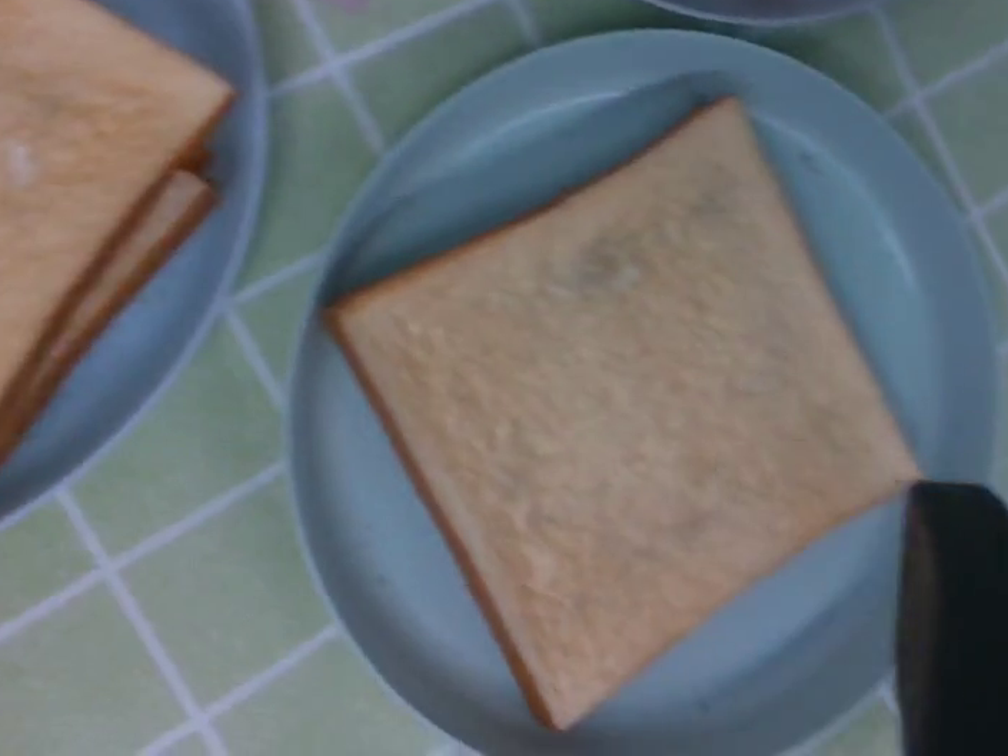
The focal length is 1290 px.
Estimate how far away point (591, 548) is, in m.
0.304
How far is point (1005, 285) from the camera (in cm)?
37.5
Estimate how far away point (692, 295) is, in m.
0.318
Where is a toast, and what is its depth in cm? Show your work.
Position in the image: (608, 365)
Edge pixels: (437, 522), (838, 312)
Span in pixels = sqrt((838 - 437)^2 + (522 - 312)^2) = 453 px
Actual span: about 11.4 cm
Distance = focal length * actual span / span in pixels = 1290 * 11.4 / 453 = 32.5 cm
